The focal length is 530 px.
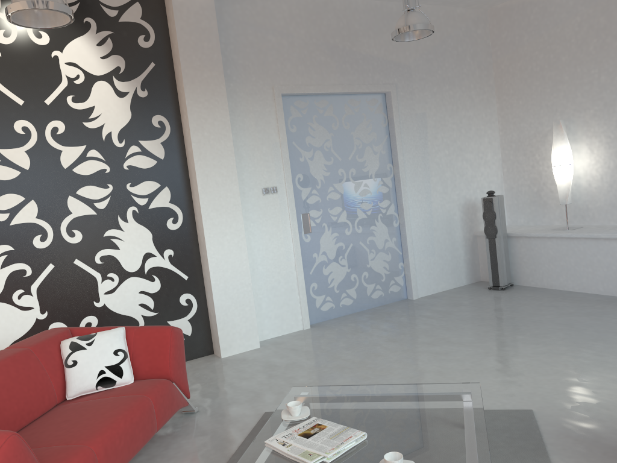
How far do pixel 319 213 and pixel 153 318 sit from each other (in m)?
2.08

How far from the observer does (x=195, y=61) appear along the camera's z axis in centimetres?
485

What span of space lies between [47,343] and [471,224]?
17.1 feet

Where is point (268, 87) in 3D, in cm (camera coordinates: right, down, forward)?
(-41, -146, 544)

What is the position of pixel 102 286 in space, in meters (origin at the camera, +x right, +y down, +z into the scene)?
(-1.80, 0.48, 4.66)

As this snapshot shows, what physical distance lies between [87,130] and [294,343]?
2703 mm

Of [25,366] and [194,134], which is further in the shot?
[194,134]

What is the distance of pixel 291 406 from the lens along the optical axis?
2.85 m

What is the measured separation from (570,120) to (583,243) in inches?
60.8

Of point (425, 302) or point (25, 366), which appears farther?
point (425, 302)

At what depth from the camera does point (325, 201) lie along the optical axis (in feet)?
19.3

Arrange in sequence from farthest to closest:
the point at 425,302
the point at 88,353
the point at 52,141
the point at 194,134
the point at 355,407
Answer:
the point at 425,302 → the point at 194,134 → the point at 52,141 → the point at 88,353 → the point at 355,407

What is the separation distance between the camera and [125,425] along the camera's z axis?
2.82m

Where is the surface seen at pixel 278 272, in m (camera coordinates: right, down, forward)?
(-0.31, 0.42, 5.51)

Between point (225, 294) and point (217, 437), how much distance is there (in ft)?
5.94

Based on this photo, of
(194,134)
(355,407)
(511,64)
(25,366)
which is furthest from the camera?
(511,64)

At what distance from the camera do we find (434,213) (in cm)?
658

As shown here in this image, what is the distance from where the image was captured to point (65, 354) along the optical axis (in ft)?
11.0

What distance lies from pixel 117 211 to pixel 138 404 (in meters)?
2.18

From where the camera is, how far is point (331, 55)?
5.81 m

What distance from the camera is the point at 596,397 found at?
3.26m

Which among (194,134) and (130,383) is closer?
(130,383)

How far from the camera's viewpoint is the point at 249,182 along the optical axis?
5.34m
